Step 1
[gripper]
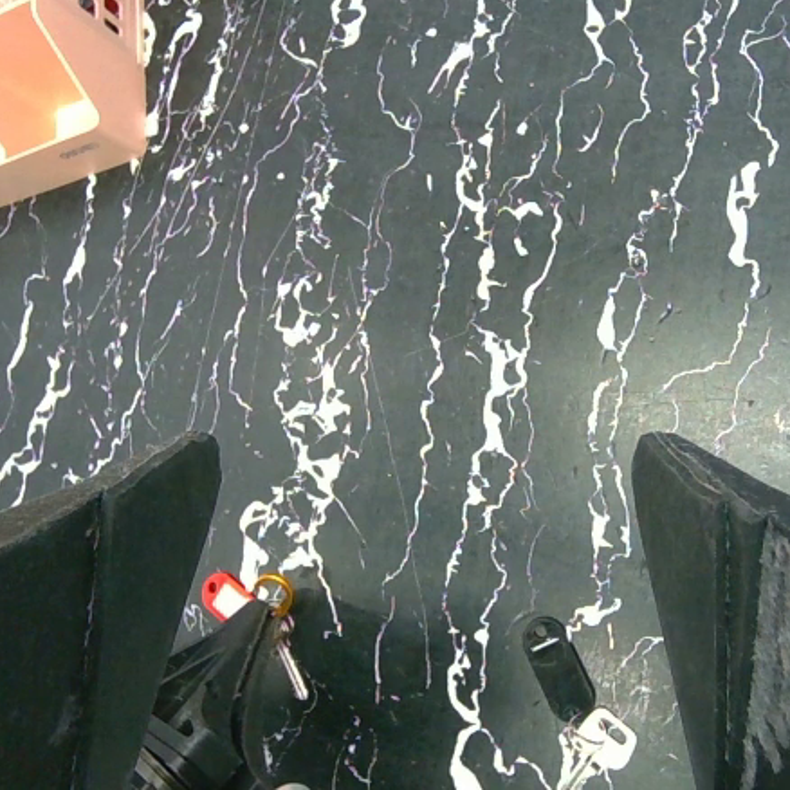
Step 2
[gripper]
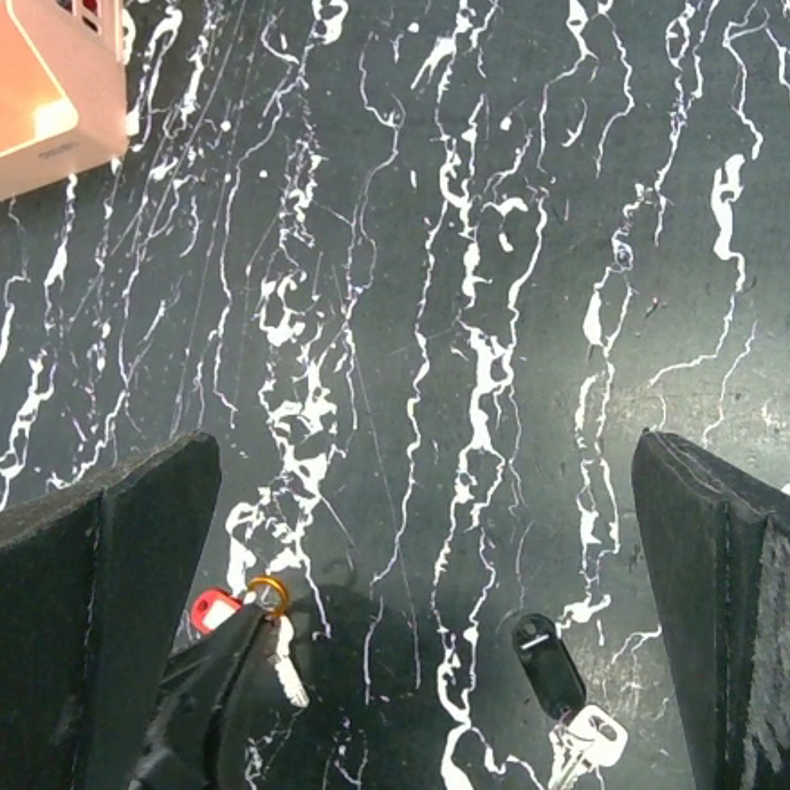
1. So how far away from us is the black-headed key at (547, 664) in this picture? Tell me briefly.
Maybe 33 centimetres.
